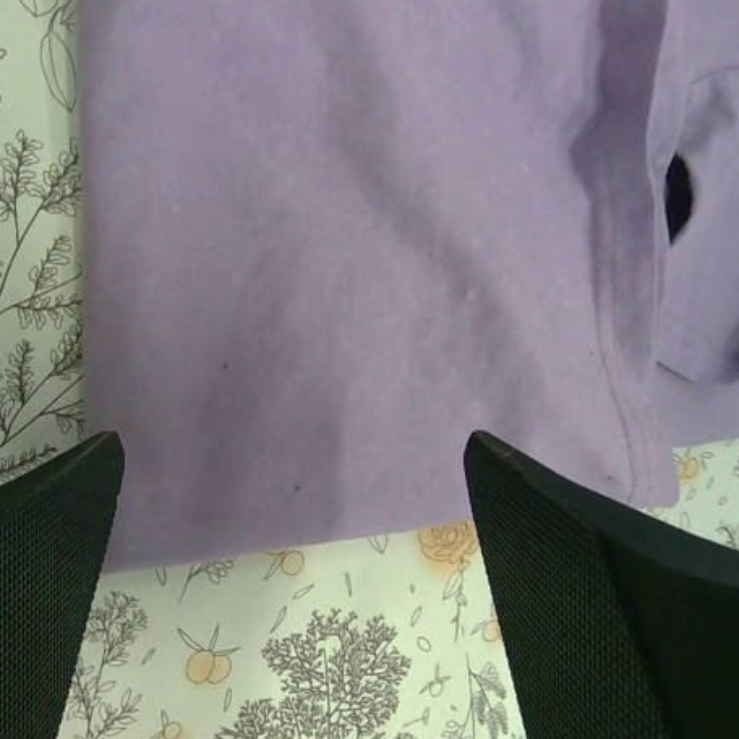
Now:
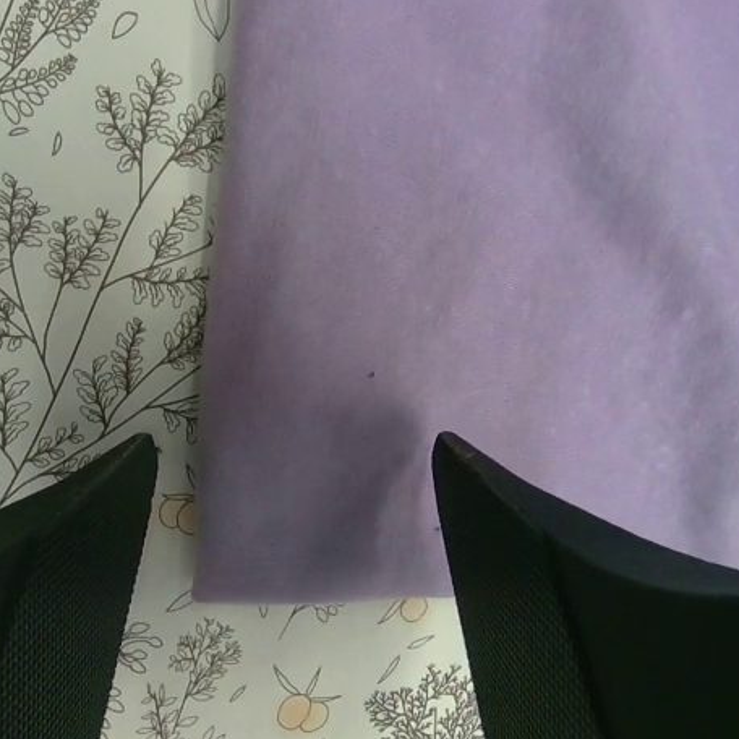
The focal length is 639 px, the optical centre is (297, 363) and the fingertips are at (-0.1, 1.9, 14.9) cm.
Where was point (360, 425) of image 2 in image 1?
[221, 409]
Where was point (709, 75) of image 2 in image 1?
[461, 111]
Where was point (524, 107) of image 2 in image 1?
[321, 146]
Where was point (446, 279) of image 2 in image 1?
[275, 284]
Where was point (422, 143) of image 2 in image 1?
[240, 179]
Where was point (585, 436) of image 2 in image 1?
[410, 400]
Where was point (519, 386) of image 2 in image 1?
[349, 364]
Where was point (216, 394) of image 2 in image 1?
[97, 396]
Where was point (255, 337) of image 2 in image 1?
[124, 346]
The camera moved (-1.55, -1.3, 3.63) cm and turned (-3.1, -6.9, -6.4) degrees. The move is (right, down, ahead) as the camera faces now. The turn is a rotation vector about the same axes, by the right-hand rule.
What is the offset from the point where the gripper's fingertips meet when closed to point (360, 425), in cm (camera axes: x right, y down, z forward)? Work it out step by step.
In image 1: (221, 409)
Lens distortion: small
With the camera's turn undone = (221, 409) rotated by (3.1, 6.9, 6.4) degrees = (296, 370)
Shift in x = 296 - 360 = -64 px
Pixels from centre = 296 - 297 = -1 px
Depth = (focal length * move right - pixels from centre * move ahead) / shift = (639 * (-1.55) - (-1) * 3.63) / (-64) = (-990.45 - (-3.63)) / (-64) = -986.82 / (-64) = 15.4 cm
Right of the camera = (x - centre x) * depth / focal length = (360 - 297) * 15.4 / 639 = 1.5 cm
Down from the camera = (y - centre y) * depth / focal length = (425 - 363) * 15.4 / 639 = 1.5 cm
From the fingertips = (right, down, depth) - fingertips = (1.5, 1.5, 15.4) - (-0.1, 1.9, 14.9) = (1.6, -0.4, 0.5) cm
Would the fingertips close on that exact spot? maybe
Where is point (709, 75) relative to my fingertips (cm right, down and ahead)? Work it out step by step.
In image 1: (461, 111)
Lens distortion: small
With the camera's turn undone = (461, 111) rotated by (3.1, 6.9, 6.4) degrees = (582, 84)
Shift in x = 582 - 709 = -127 px
Pixels from centre = 582 - 297 = 285 px
Depth = (focal length * move right - pixels from centre * move ahead) / shift = (639 * (-1.55) - 285 * 3.63) / (-127) = (-990.45 - 1034.55) / (-127) = -2025 / (-127) = 15.9 cm
Right of the camera ~ 10.4 cm
Down from the camera ~ -7.3 cm
From the fingertips = (right, down, depth) - fingertips = (10.4, -7.3, 15.9) - (-0.1, 1.9, 14.9) = (10.5, -9.2, 1.0) cm
Would the fingertips close on that exact spot? no
